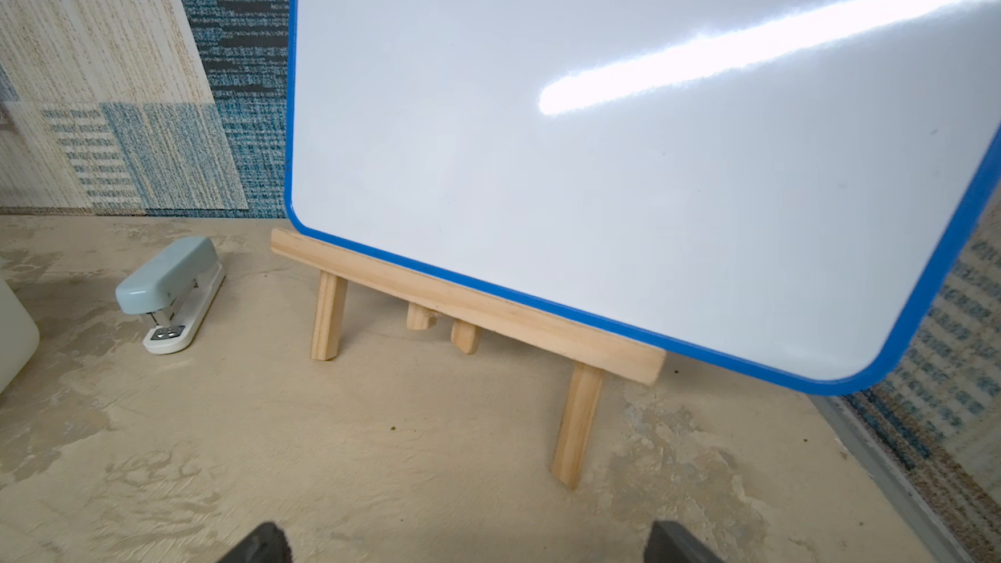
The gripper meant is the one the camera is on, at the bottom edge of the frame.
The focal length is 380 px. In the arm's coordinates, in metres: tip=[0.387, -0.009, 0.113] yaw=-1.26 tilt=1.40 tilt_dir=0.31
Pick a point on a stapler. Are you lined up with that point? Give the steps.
Stapler: pixel (173, 293)
Where the gripper would land if lowered straight down: below the picture
Offset right in the picture ≈ -0.214 m
Offset up in the picture ≈ 0.187 m
Picture right, in the arm's axes = (cos(yaw), sin(yaw)) = (cos(-1.26), sin(-1.26)) = (0.306, -0.952)
Picture up, in the arm's axes = (-sin(yaw), cos(yaw)) = (0.952, 0.306)
Move = offset right × picture right + offset up × picture up = -0.214 × (0.306, -0.952) + 0.187 × (0.952, 0.306) = (0.113, 0.261) m
Goal = tip + move = (0.387, -0.009) + (0.113, 0.261) = (0.500, 0.252) m
Distance to move = √(0.113² + 0.261²) = 0.284 m
Lined up (within 0.02 m)? 0.284 ≥ 0.02, so no
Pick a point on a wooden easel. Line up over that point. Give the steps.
Wooden easel: pixel (579, 340)
Where the gripper would land if lowered straight down: below the picture
Offset right in the picture ≈ 0.047 m
Offset up in the picture ≈ 0.085 m
Picture right, in the arm's axes = (cos(yaw), sin(yaw)) = (cos(-1.26), sin(-1.26)) = (0.306, -0.952)
Picture up, in the arm's axes = (-sin(yaw), cos(yaw)) = (0.952, 0.306)
Move = offset right × picture right + offset up × picture up = 0.047 × (0.306, -0.952) + 0.085 × (0.952, 0.306) = (0.095, -0.019) m
Goal = tip + move = (0.387, -0.009) + (0.095, -0.019) = (0.482, -0.028) m
Distance to move = √(0.095² + (-0.019)²) = 0.097 m
Lined up to begin with (within 0.02 m)? 0.097 ≥ 0.02, so no
